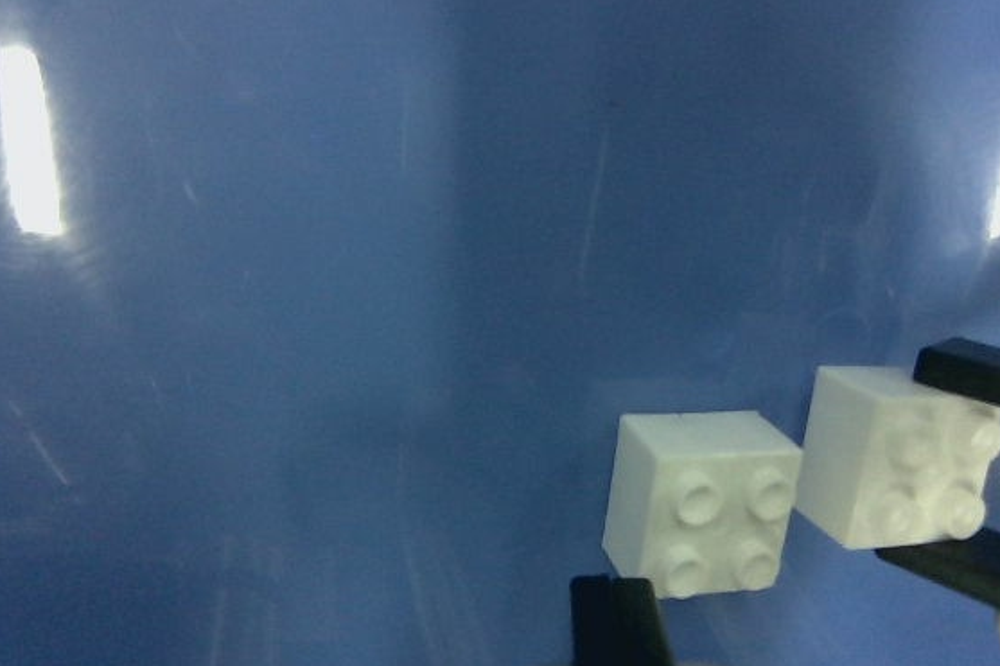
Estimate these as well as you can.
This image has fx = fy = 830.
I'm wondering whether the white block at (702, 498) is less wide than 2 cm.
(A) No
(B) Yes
(A) No
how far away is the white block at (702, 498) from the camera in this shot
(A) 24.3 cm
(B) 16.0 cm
(B) 16.0 cm
